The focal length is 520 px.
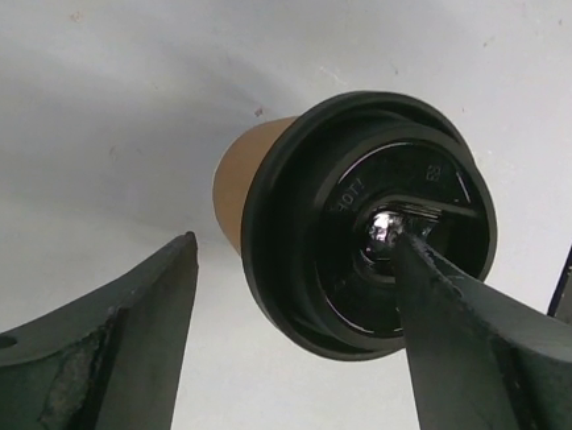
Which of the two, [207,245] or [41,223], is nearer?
[41,223]

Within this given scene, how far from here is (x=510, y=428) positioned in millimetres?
65

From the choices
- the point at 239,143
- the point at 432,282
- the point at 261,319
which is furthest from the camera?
the point at 261,319

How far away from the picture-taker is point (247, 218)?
0.501ft

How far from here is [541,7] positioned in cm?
29.9

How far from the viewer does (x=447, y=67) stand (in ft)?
0.92

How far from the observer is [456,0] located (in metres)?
0.27

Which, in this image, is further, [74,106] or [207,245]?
[207,245]

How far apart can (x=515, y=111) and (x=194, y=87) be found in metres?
0.20

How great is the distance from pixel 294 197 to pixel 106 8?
0.400ft

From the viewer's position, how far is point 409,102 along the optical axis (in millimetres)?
165

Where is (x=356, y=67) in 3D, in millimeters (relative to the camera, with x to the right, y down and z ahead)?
(36, -74, 256)

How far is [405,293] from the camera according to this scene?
126 millimetres

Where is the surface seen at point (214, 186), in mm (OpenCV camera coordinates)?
(-33, -13, 236)

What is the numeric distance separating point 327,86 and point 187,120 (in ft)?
0.23

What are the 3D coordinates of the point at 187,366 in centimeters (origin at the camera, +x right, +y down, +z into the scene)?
(-4.6, 7.1, 25.0)

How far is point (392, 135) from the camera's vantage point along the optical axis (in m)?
0.15

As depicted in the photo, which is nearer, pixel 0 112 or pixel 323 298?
pixel 323 298

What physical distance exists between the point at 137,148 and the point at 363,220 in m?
0.11

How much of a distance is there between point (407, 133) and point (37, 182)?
14.7 centimetres

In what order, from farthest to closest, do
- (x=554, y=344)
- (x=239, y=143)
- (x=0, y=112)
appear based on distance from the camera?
(x=239, y=143), (x=0, y=112), (x=554, y=344)

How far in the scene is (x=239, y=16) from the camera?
0.23 meters

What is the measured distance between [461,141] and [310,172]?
0.206 feet
